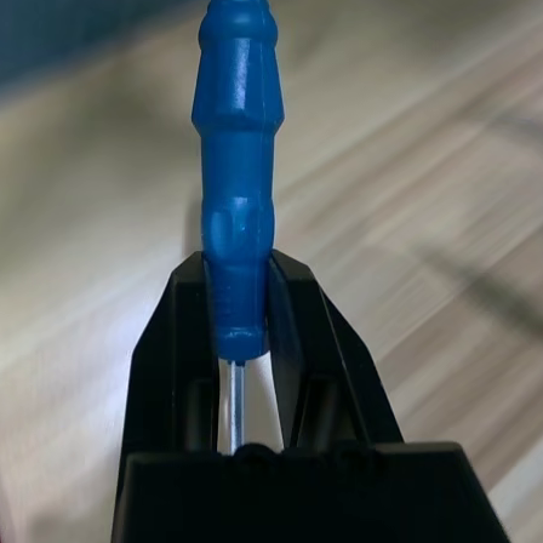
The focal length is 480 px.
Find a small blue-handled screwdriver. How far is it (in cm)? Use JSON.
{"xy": [238, 114], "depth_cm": 11.2}
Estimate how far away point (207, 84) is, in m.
0.115
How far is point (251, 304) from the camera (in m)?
0.118
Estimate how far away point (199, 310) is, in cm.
9.6
